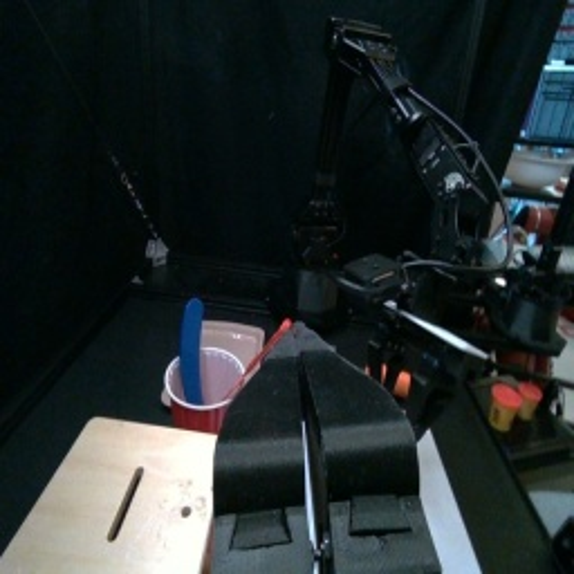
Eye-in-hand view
(1) Let me know the depth of the point at column 375, row 480.
Solution: 2.8 inches
(2) Compute the depth of the point at column 375, row 478 in camera coordinates.
Solution: 2.8 inches
(3) Camera-to-point at column 377, row 467 range?
Solution: 2.8 inches
